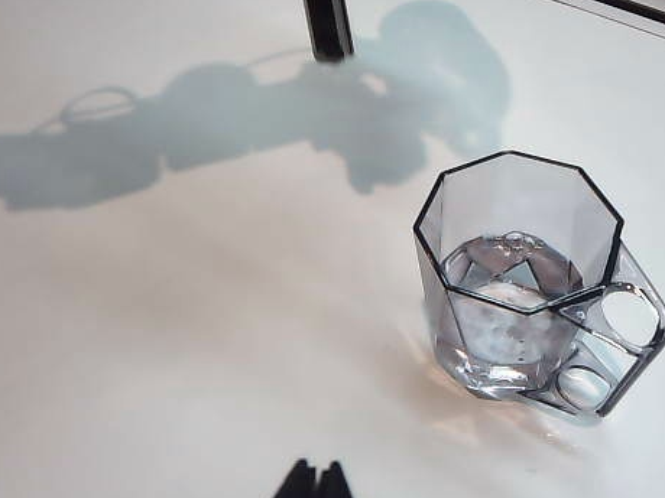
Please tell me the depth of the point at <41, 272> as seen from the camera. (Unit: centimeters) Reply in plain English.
In this image, the depth of the point at <41, 272> is roughly 40.4 cm.

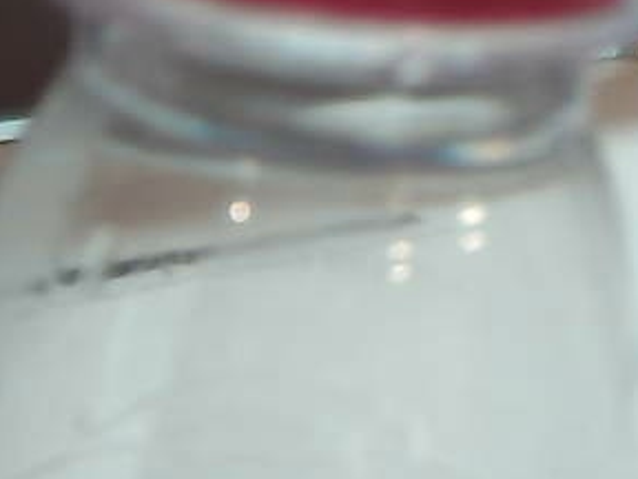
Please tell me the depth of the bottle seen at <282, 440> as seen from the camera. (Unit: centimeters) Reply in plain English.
In this image, the depth of the bottle seen at <282, 440> is roughly 35.2 cm.

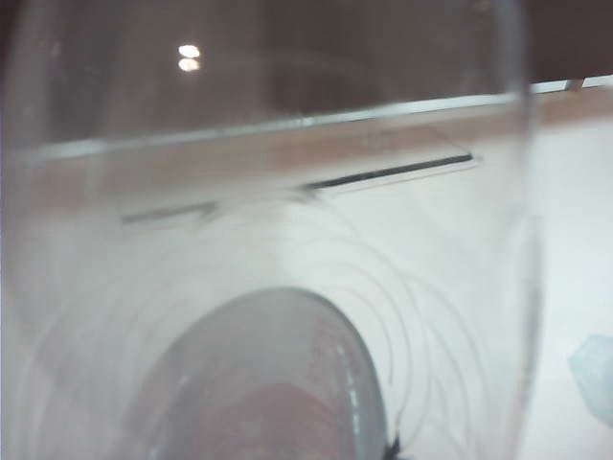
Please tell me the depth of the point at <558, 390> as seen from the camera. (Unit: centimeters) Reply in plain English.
In this image, the depth of the point at <558, 390> is roughly 24.1 cm.

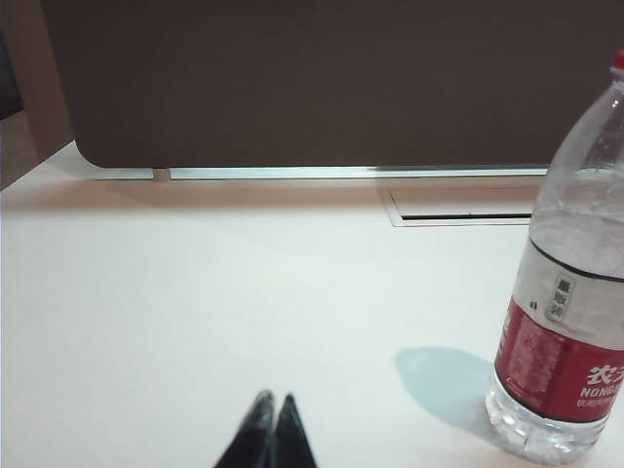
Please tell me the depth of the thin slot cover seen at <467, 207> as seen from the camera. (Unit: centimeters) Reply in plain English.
In this image, the depth of the thin slot cover seen at <467, 207> is roughly 56.4 cm.

